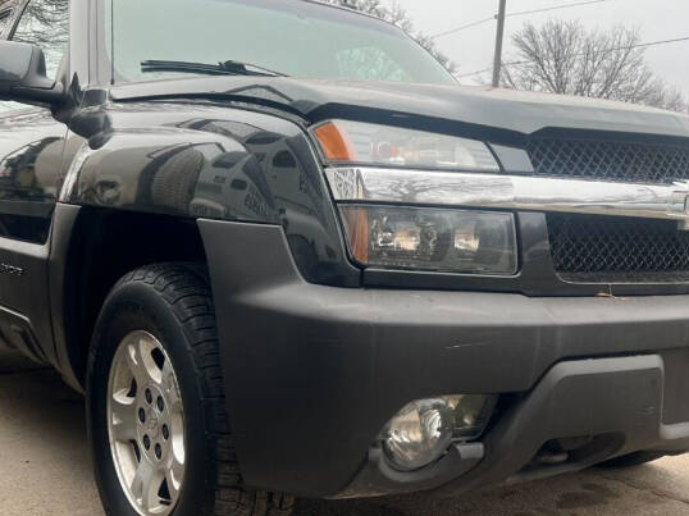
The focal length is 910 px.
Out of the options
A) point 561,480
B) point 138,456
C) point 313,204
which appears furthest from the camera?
point 561,480

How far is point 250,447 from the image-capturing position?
78.6 inches

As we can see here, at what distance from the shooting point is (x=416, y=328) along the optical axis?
72.3 inches

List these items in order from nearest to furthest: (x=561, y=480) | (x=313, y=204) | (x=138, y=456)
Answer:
(x=313, y=204)
(x=138, y=456)
(x=561, y=480)

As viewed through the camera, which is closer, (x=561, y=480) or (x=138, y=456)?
(x=138, y=456)

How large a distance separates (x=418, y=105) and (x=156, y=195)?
2.30ft

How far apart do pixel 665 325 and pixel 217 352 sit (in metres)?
1.05

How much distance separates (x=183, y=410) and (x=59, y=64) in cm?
150

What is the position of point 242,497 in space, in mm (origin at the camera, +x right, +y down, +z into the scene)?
(-241, 567, 2137)

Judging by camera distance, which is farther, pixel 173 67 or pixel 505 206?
pixel 173 67

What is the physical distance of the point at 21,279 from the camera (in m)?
3.00

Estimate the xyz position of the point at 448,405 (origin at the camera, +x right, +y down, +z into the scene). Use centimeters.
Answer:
(23, 32, 197)

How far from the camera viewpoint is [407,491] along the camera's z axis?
196 cm

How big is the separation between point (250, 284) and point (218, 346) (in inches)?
8.3

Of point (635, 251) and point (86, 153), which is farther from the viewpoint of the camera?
point (86, 153)

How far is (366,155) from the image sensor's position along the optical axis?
197 centimetres

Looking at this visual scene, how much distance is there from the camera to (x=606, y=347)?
2.01 metres

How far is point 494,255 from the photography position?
6.46ft

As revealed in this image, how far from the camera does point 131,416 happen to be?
99.3 inches

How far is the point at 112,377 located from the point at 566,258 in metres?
1.29

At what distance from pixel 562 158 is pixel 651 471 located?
1.80 metres

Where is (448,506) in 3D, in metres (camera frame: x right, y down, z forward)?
(0.35, 0.83, 2.99)

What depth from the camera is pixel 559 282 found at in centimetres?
204
